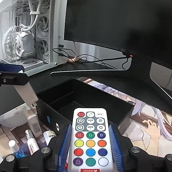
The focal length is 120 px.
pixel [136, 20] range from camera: 0.294 m.
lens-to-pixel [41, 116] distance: 0.252 m.
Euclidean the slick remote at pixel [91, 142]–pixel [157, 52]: 0.306 m.
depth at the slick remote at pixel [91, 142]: 0.107 m.
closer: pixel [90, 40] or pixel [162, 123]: Pixel [162, 123].
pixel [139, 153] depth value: 0.068 m.
